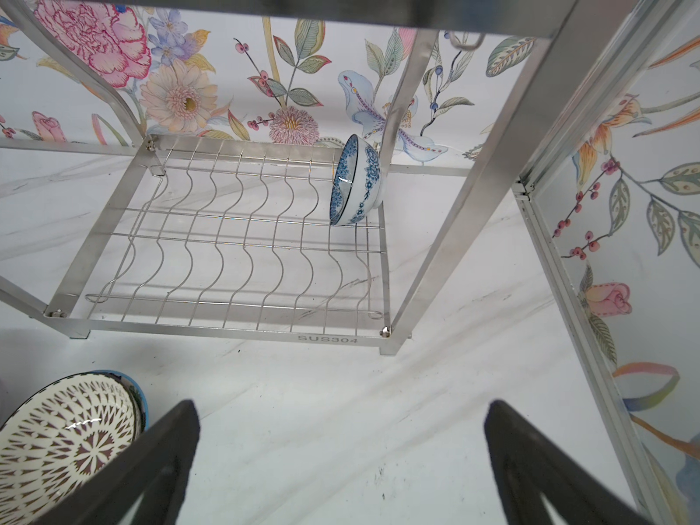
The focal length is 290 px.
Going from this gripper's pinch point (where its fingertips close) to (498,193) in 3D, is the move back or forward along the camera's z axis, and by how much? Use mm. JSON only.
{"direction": "forward", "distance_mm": 64}

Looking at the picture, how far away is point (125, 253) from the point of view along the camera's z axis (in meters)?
0.406

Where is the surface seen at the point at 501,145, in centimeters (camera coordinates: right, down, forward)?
(7.0, -5.1, 13.7)

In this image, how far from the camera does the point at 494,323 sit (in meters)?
0.411

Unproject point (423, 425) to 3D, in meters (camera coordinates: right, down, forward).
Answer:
(0.082, 0.171, 0.343)

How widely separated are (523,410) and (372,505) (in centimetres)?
20.1

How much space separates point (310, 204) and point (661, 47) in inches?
19.78

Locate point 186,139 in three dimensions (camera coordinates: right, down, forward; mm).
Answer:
(-274, -193, 471)

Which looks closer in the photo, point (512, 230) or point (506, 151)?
point (506, 151)

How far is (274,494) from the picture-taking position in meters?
0.300

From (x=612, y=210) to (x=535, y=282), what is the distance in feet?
0.486

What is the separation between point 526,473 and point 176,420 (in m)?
0.095

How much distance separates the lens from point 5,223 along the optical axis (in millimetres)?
416

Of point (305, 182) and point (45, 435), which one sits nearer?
point (45, 435)

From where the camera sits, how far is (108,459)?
0.281 metres

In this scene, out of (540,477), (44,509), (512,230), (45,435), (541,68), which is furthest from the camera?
(512,230)

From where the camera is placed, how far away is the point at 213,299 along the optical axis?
388mm

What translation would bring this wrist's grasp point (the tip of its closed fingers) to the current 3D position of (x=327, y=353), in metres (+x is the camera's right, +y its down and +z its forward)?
(-0.025, 0.060, 0.274)

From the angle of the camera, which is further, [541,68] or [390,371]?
[390,371]

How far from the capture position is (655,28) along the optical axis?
0.372 metres

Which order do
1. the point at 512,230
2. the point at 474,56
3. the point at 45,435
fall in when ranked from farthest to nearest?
the point at 512,230 > the point at 474,56 > the point at 45,435

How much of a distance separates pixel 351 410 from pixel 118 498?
305 millimetres

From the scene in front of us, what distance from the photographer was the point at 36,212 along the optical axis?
42.9 cm

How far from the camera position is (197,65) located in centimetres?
44.0

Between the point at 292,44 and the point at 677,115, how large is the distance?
507 mm

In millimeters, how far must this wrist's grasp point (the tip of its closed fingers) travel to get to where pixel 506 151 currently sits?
131

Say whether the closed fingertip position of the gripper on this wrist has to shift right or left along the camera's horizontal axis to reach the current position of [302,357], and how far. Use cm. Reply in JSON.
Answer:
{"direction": "left", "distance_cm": 5.6}
